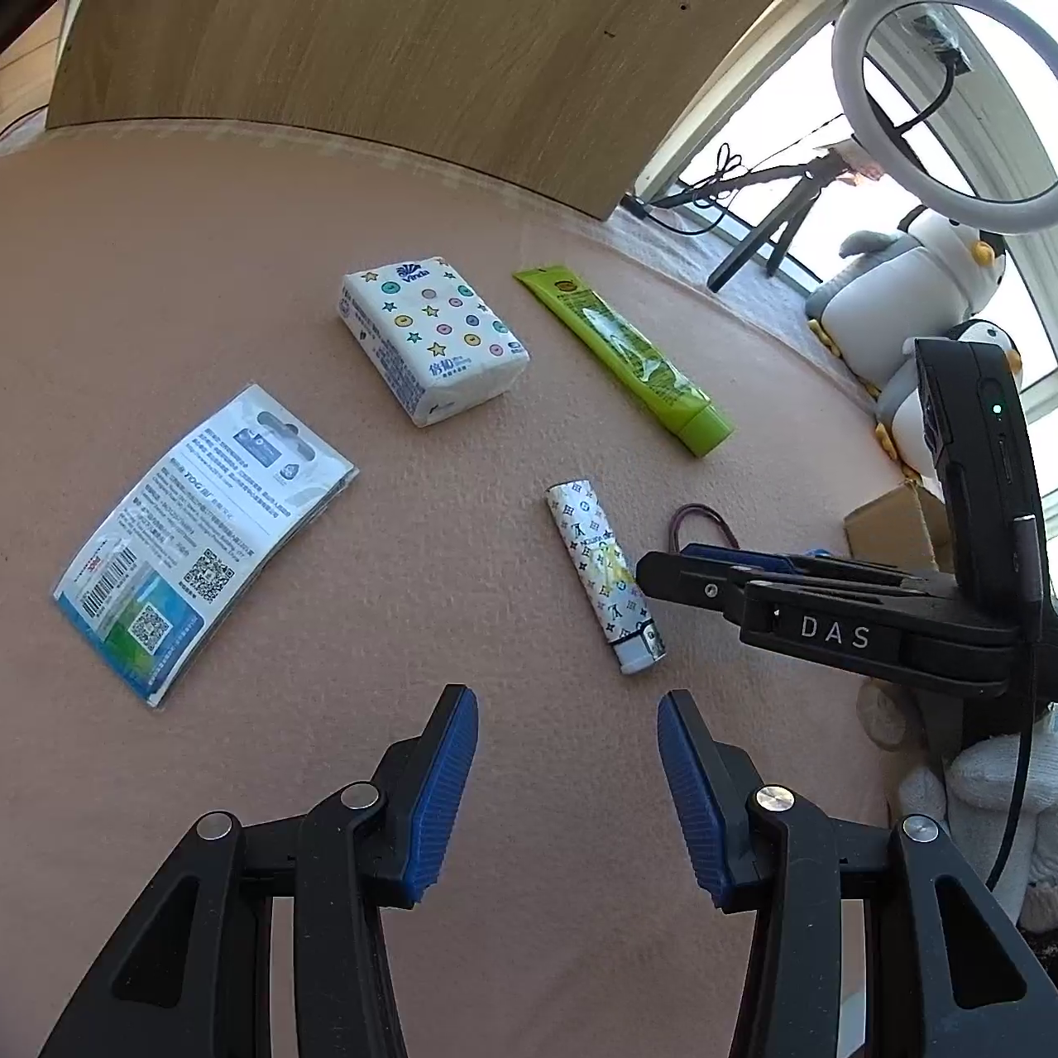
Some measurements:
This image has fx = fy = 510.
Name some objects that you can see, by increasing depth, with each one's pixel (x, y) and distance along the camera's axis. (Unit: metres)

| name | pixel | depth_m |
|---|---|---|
| white plastic packet | [168, 563] | 0.121 |
| white tissue pack | [439, 348] | 0.177 |
| patterned white lighter | [616, 600] | 0.200 |
| green tube | [682, 408] | 0.254 |
| black tripod | [813, 176] | 0.328 |
| penguin plush toy | [930, 276] | 0.387 |
| penguin plush toy | [899, 432] | 0.445 |

